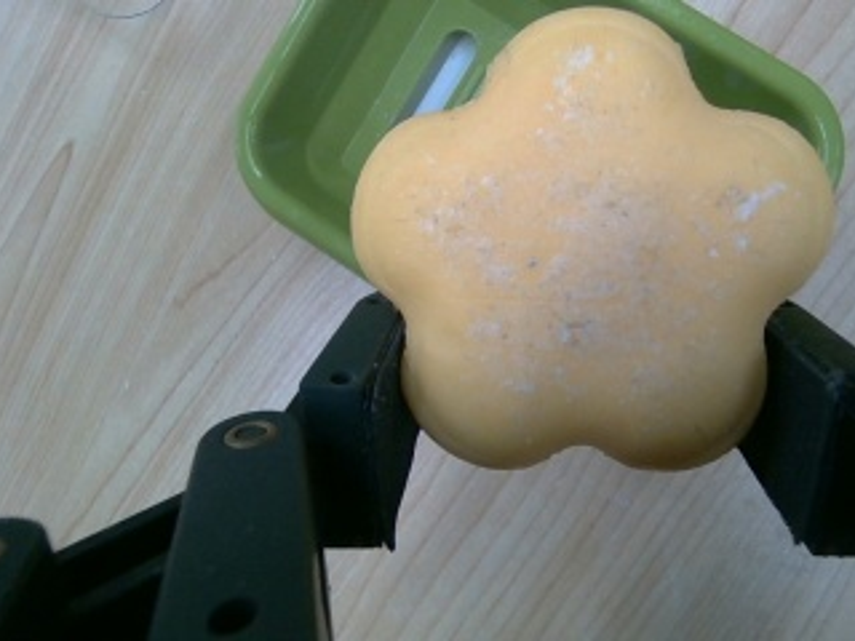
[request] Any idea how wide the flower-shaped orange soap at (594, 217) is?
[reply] 5 cm
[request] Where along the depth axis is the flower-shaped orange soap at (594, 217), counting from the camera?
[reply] 6 cm
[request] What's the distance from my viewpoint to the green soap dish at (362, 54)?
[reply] 15 cm
